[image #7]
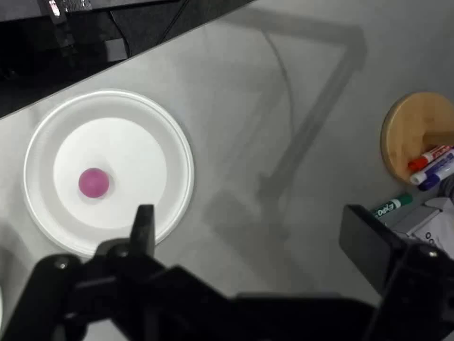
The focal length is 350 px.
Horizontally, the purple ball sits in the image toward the left.
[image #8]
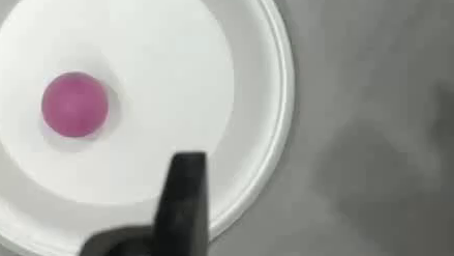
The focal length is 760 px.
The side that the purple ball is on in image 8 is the left.
